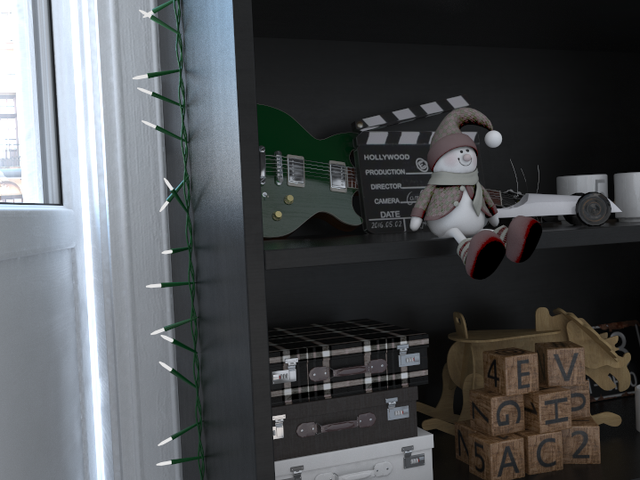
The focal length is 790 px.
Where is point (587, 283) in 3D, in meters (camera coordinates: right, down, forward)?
(0.45, 0.07, 1.34)

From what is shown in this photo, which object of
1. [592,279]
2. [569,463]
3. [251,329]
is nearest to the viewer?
[251,329]

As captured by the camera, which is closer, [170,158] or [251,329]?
[251,329]

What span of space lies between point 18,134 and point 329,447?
0.53 m

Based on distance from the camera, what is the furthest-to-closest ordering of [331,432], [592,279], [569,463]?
[592,279], [569,463], [331,432]

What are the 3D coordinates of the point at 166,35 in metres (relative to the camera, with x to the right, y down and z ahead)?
(-0.20, -0.26, 1.01)

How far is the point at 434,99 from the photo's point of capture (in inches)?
48.0

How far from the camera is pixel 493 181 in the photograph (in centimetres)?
126

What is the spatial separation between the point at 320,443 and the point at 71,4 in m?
0.75

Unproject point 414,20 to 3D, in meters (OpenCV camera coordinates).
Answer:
(0.13, -0.29, 1.05)

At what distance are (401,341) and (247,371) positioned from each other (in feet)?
0.79

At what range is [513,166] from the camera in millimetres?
1276

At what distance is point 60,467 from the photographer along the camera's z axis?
1.04 meters

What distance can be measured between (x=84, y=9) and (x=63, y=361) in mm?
487

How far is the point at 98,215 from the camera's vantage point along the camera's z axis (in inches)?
42.8

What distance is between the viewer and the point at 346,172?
109 centimetres

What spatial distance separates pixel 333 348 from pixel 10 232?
1.25ft

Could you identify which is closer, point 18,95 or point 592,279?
point 18,95

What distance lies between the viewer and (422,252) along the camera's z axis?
2.72ft

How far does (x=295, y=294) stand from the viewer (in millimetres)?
1135

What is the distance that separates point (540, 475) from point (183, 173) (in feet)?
1.89

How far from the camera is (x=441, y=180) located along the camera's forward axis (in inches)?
33.5

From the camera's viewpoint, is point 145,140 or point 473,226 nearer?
point 473,226
